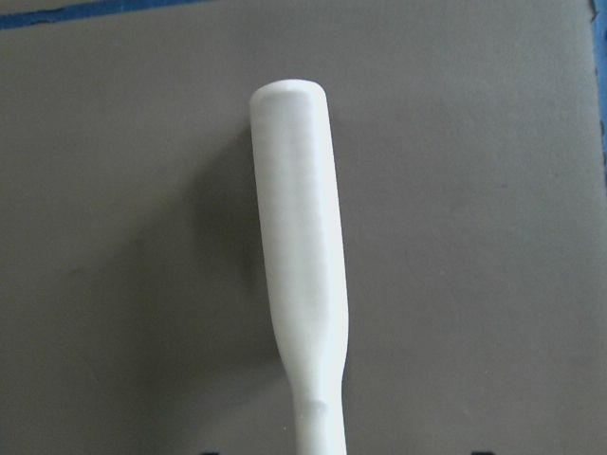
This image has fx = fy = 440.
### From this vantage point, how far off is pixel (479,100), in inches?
10.3 in

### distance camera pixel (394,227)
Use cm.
26.7 cm

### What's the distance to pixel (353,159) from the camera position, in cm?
26.9 cm

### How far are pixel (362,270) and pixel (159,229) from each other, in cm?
13.2 cm

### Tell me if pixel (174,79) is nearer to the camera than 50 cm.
yes

